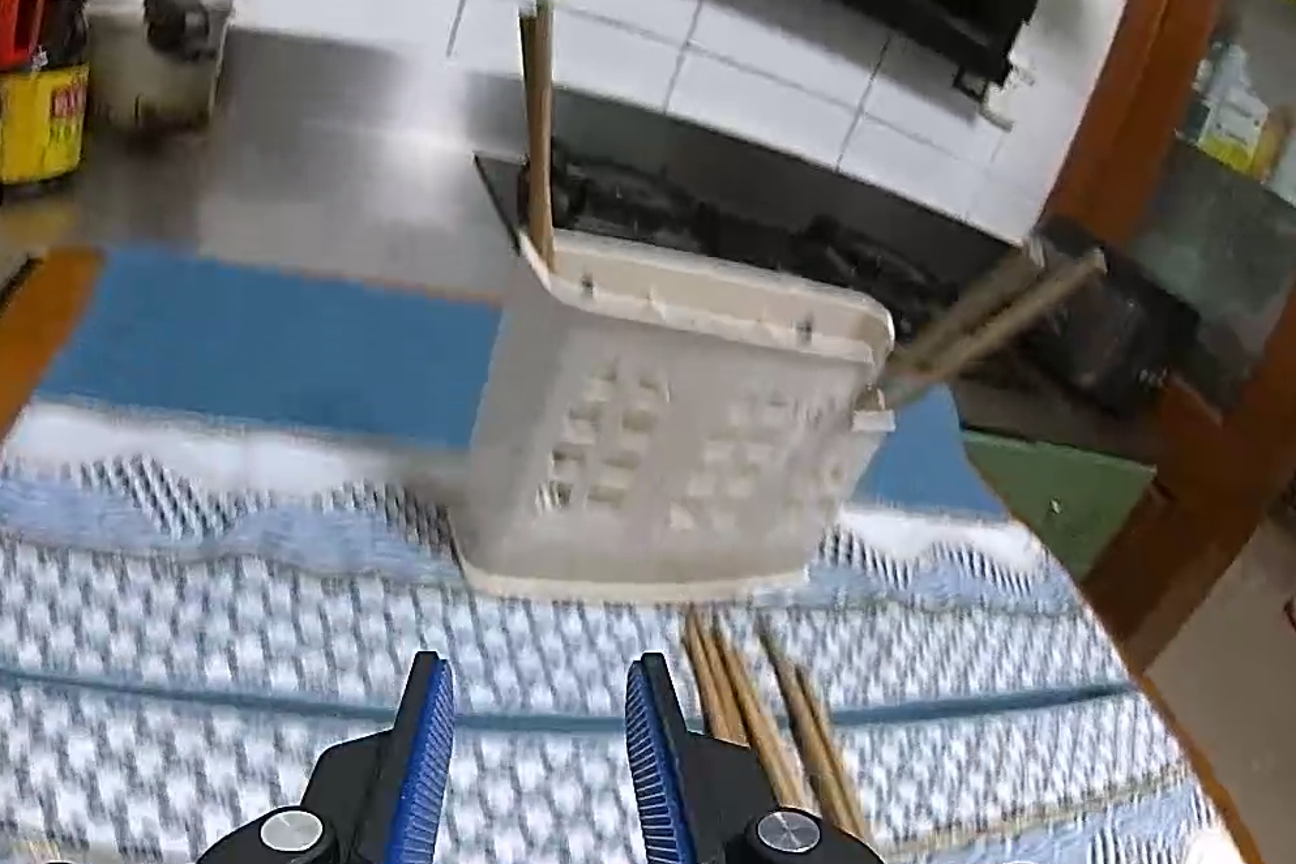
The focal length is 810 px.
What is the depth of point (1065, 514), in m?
1.037
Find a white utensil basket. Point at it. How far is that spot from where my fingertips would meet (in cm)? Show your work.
Where the fingertips would meet: pixel (536, 684), depth ~ 13.1 cm
White utensil basket: pixel (671, 440), depth ~ 32.2 cm
Ahead = object depth - fingertip depth = 32.2 - 13.1 = 19.1 cm
Right of the fingertips ~ 5.4 cm
Down from the fingertips ~ -4.8 cm
Total distance = sqrt(ahead**2 + right**2 + down**2) = sqrt(19.1**2 + 5.4**2 + (-4.8)**2) = 20.4 cm
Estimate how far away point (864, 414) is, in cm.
34.7
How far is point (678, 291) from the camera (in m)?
0.348
